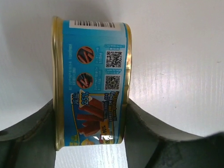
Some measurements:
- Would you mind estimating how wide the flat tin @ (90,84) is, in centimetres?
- 4.9 centimetres.
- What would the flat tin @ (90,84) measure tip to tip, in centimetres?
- 8.2 centimetres.
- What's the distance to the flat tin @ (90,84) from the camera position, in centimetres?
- 10.7 centimetres.
